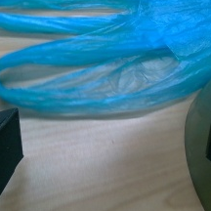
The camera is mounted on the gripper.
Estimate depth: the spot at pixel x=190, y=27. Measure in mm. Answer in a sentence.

The spot at pixel x=190, y=27 sits about 208 mm away.

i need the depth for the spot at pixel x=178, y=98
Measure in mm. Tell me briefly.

Depth: 167 mm.

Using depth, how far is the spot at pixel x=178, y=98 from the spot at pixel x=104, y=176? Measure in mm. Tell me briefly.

87 mm

